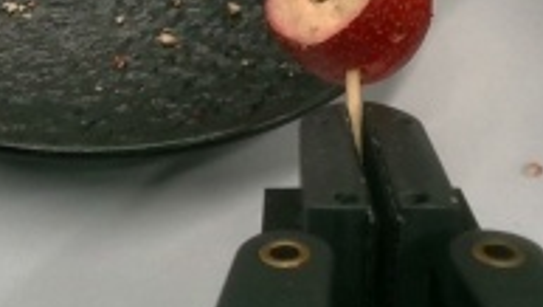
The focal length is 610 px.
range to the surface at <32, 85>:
17 centimetres
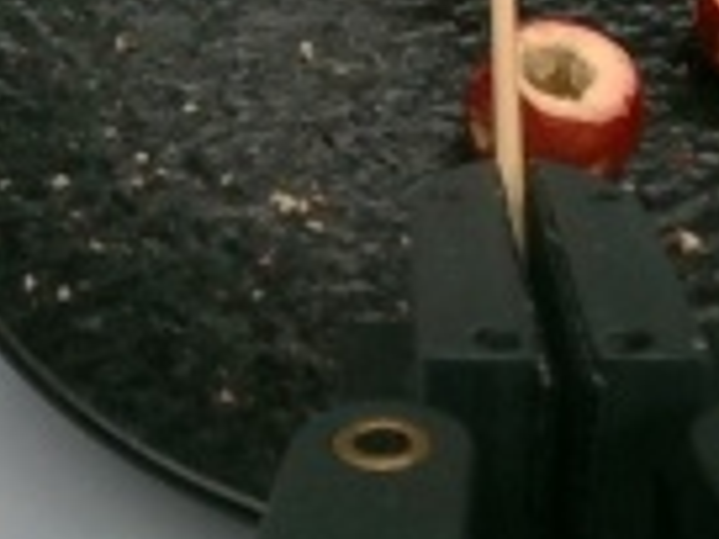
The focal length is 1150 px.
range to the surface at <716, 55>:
22 centimetres
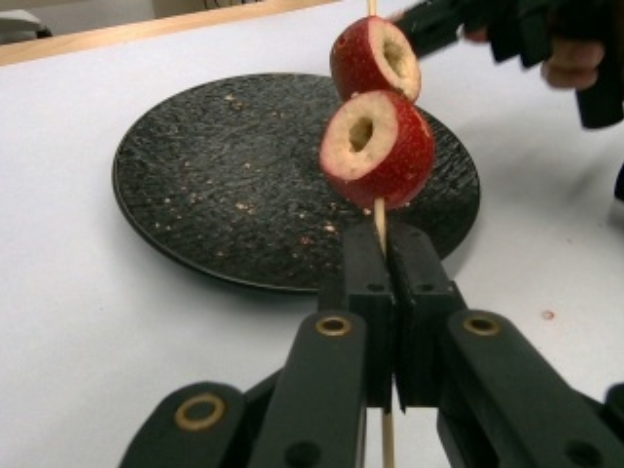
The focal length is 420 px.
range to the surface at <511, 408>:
5 centimetres
